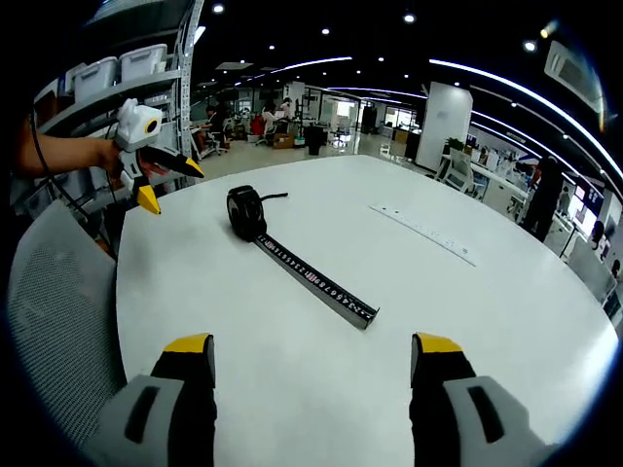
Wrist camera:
I need the actual distance from the surface at [415, 330] to the surface at [425, 164], not the on-screen one. No need to be exact. Approx. 5.6 m
depth from camera for the surface at [415, 330]
No need to be exact. Approx. 0.2 m
Need depth of the surface at [344, 99] from the camera. No need to be exact. Approx. 5.2 m
Which sits further from the lens, the surface at [210, 115] or the surface at [425, 164]? The surface at [425, 164]
How far into the scene is the surface at [359, 131], counting from the camera? No need to be exact. Approx. 5.5 m
